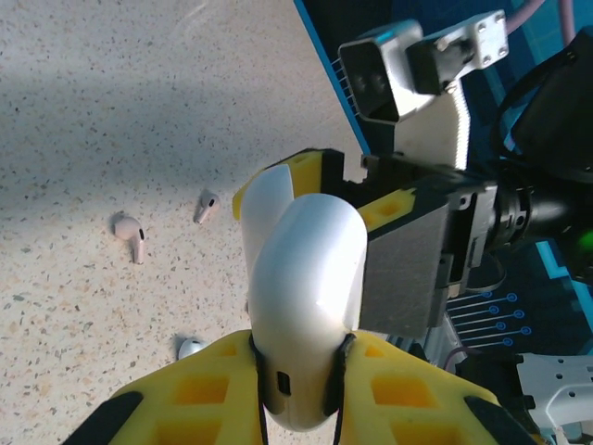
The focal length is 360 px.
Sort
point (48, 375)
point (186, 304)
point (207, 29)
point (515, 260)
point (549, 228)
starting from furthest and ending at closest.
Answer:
point (515, 260) → point (207, 29) → point (186, 304) → point (549, 228) → point (48, 375)

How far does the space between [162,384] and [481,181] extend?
142mm

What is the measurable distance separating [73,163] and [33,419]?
14.8 cm

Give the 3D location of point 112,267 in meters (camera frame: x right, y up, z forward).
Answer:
(-0.119, -0.029, 0.233)

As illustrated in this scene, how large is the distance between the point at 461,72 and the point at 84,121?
0.787 ft

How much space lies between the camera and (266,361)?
0.073 m

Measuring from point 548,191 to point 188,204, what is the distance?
0.254 metres

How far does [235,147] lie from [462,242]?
0.900 feet

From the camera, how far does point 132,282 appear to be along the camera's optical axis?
23.9 centimetres

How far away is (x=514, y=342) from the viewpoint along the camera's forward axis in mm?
698

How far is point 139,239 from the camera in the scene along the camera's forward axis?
0.790 feet

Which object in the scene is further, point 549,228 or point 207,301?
point 207,301

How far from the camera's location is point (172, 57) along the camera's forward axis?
34.3 centimetres

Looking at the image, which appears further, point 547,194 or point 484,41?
point 547,194

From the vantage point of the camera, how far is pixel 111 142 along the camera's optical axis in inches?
10.30

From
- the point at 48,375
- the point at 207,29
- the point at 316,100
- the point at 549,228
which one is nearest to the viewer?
the point at 48,375

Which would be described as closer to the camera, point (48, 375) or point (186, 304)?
point (48, 375)

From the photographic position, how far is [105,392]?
20.5cm

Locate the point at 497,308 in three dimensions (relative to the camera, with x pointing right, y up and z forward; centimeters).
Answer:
(39.1, -16.8, 69.7)

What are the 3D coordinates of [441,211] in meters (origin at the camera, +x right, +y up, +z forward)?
(0.052, 0.004, 0.130)

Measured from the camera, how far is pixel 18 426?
0.172 m

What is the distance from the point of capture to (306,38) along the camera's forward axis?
24.91 inches

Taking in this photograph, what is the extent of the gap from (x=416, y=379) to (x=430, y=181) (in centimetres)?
10.1
